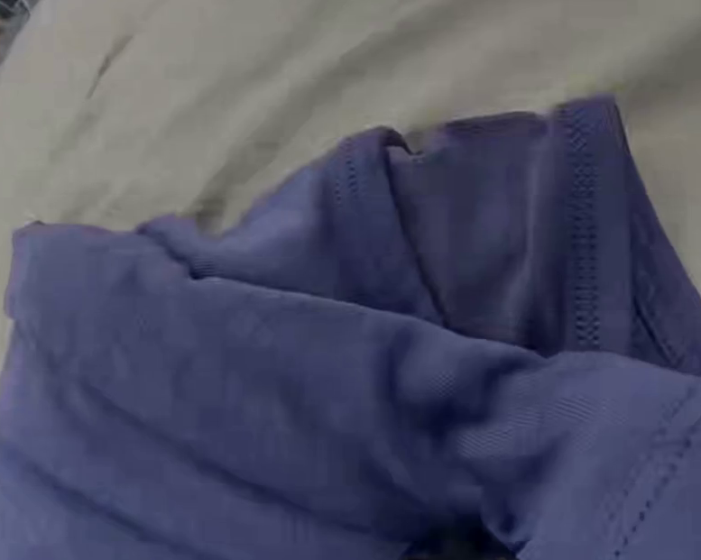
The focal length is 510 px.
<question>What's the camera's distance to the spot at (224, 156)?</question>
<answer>Roughly 20.2 centimeters from the viewpoint.</answer>
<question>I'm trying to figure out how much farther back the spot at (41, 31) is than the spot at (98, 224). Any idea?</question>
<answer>44.4 centimeters farther.</answer>
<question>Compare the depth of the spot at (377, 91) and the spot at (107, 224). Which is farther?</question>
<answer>The spot at (107, 224) is farther.</answer>
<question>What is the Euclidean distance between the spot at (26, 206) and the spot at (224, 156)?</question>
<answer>26.6 centimeters or so.</answer>
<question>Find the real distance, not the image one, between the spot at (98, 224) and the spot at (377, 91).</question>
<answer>It's about 17.5 centimeters.</answer>
